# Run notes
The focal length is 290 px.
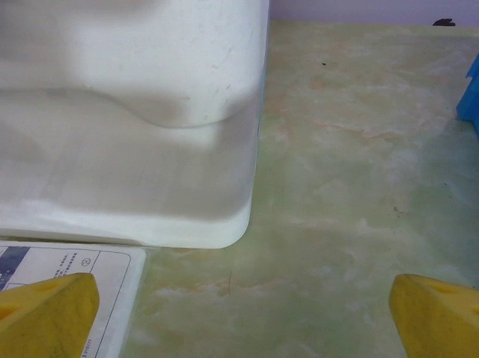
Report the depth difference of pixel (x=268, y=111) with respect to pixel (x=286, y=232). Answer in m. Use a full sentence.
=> Compared with pixel (x=286, y=232), pixel (x=268, y=111) is farther from the lens by 0.083 meters.
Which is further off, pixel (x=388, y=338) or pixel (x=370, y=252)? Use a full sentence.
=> Comparing how far pixel (x=388, y=338) and pixel (x=370, y=252) are from the camera, the farther is pixel (x=370, y=252).
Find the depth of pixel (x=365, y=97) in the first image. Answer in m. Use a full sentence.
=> From where the picture was taken, pixel (x=365, y=97) in the first image is about 0.270 meters away.
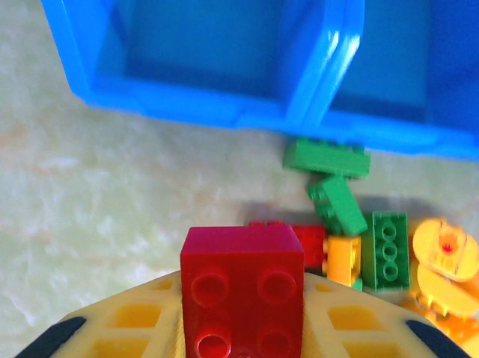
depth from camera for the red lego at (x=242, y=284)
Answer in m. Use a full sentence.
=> In this image, the depth of the red lego at (x=242, y=284) is roughly 0.076 meters.
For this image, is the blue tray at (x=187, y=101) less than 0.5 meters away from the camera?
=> yep
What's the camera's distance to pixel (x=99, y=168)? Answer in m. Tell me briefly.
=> The scene depth at pixel (x=99, y=168) is 0.237 meters.
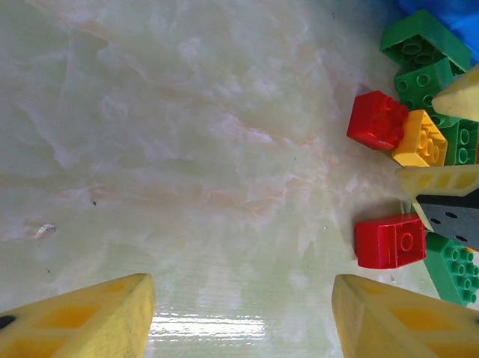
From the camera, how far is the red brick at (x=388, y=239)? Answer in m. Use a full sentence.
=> The red brick at (x=388, y=239) appears at a camera distance of 0.204 meters.
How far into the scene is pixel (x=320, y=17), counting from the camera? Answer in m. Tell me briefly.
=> The z-distance from the camera to pixel (x=320, y=17) is 0.200 meters.
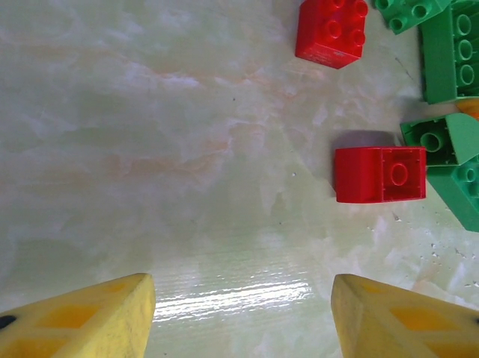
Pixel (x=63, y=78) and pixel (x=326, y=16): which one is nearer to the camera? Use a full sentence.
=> From the camera's viewpoint, the closer of pixel (x=63, y=78) and pixel (x=326, y=16) is pixel (x=63, y=78).
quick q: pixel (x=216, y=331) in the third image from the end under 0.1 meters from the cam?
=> yep
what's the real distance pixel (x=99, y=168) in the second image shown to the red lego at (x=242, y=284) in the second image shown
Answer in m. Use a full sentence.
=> The distance of pixel (x=99, y=168) in the second image shown from the red lego at (x=242, y=284) in the second image shown is about 0.200 meters.
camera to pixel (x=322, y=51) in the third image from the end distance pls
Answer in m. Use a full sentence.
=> The distance from the camera to pixel (x=322, y=51) in the third image from the end comes out to 0.161 meters.
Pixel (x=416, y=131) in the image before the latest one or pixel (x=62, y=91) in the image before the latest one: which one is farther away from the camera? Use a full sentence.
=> Out of pixel (x=416, y=131) in the image before the latest one and pixel (x=62, y=91) in the image before the latest one, the one further from the camera is pixel (x=416, y=131) in the image before the latest one.
